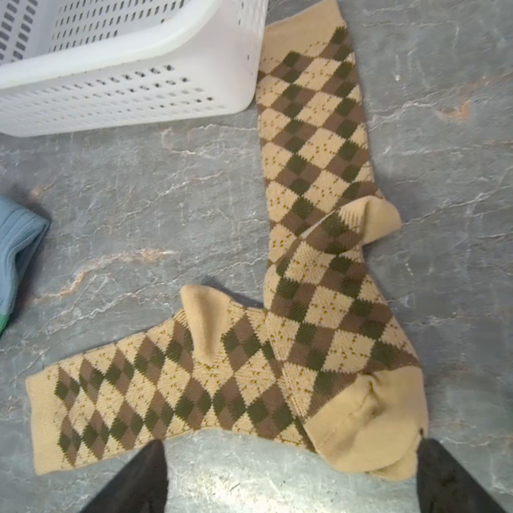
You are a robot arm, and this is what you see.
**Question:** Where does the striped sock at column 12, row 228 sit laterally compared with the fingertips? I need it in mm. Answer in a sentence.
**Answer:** Compared with the fingertips, the striped sock at column 12, row 228 sits off to the side by 251 mm to the left.

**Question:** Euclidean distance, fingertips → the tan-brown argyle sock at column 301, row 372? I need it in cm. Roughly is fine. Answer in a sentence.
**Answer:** Distance from the claw tips to the tan-brown argyle sock at column 301, row 372 is estimated at 10 cm.

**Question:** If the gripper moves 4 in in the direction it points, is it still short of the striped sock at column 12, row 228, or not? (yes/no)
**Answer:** Yes.

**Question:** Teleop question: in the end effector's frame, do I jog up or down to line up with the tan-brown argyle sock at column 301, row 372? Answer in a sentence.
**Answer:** In the tool frame, pointing straight at the tan-brown argyle sock at column 301, row 372 requires the gripper to move down.

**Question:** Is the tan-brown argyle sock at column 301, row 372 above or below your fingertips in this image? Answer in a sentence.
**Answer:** The tan-brown argyle sock at column 301, row 372 appears above the fingertips in the image.

